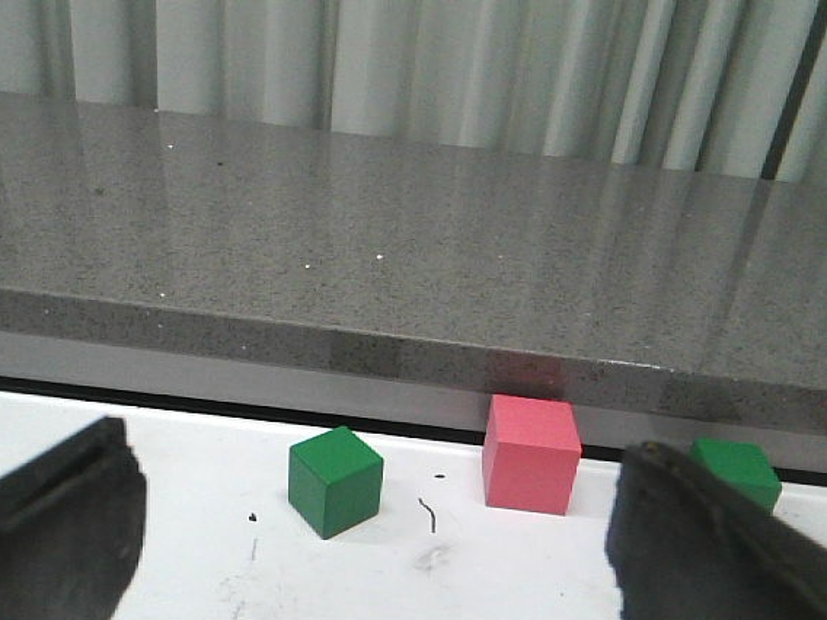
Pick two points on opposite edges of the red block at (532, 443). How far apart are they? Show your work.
Physical size ≈ 8.2 cm
Edges: (525, 510), (538, 400)
Size in pixels = √((538 − 525)² + (510 − 400)²) = 111 px
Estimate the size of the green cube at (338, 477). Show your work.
Physical size ≈ 7.5 cm
Edges: (290, 502), (381, 456)
Size in pixels = √((381 − 290)² + (502 − 456)²) = 102 px
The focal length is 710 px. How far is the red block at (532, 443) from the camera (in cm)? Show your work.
Depth = focal length × physical size / size in pixels = 710 × 8.2 / 111 = 52.5 cm
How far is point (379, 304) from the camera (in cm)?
59.8
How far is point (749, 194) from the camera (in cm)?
102.6
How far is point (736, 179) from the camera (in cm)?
110.1
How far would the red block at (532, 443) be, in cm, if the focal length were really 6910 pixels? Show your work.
Depth = focal length × physical size / size in pixels = 6910 × 8.2 / 111 = 510.5 cm
